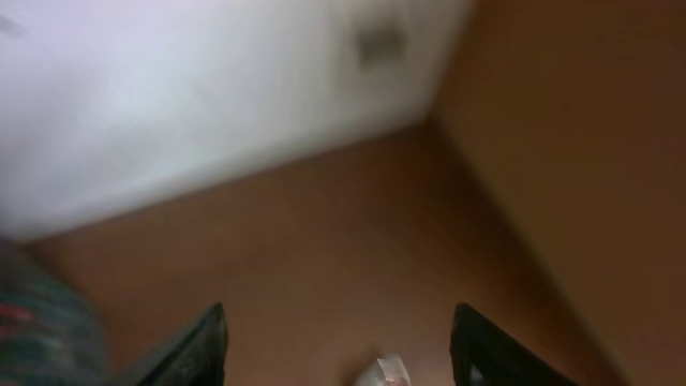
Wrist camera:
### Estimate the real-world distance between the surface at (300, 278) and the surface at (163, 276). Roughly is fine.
210 millimetres

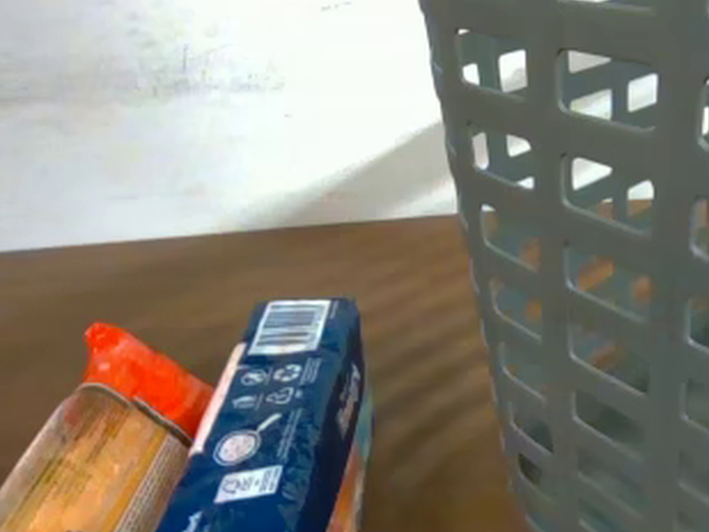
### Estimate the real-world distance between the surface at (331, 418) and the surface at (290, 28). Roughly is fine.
356 millimetres

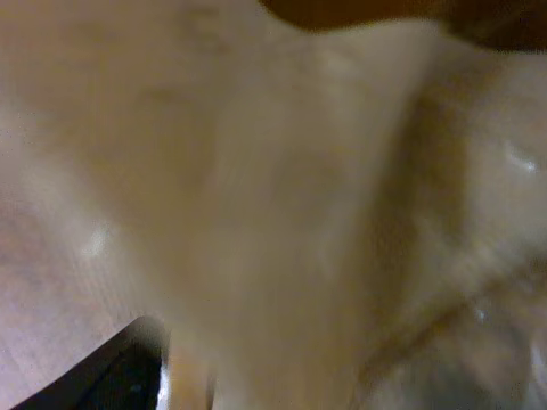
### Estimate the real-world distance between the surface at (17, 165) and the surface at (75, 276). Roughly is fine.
31 millimetres

